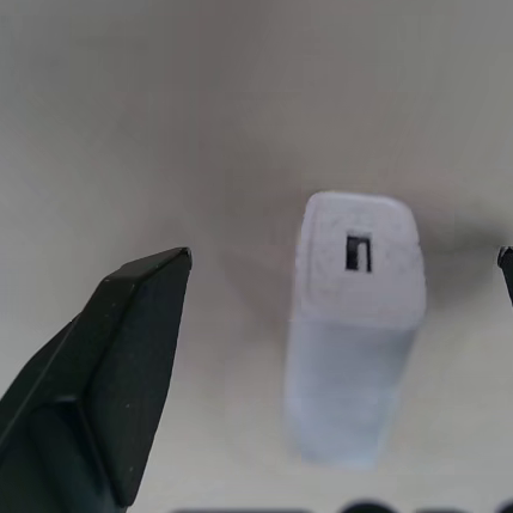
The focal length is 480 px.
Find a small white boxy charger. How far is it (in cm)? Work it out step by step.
Position in the image: (358, 312)
Endpoints: (291, 325), (413, 335)
Apparent span = √((413 − 291)² + (335 − 325)²) = 122 px
Actual span ≈ 2.2 cm
Distance = focal length × actual span / apparent span = 480 × 2.2 / 122 = 8.7 cm
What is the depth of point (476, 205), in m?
0.10
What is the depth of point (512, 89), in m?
0.09
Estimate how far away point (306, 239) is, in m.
0.09
